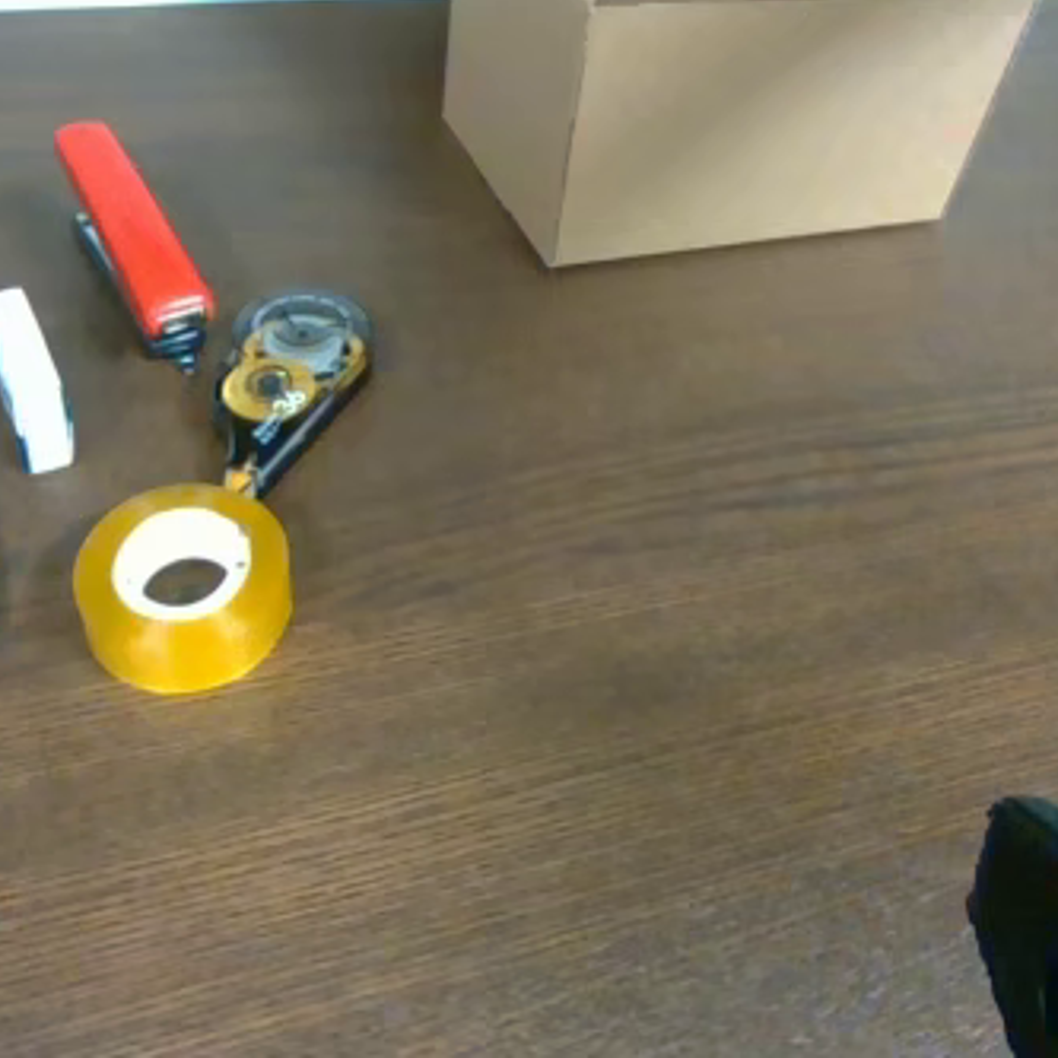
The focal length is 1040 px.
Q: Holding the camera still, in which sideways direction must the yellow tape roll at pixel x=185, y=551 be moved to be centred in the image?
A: right
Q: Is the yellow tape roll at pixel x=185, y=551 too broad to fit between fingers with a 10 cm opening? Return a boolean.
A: false
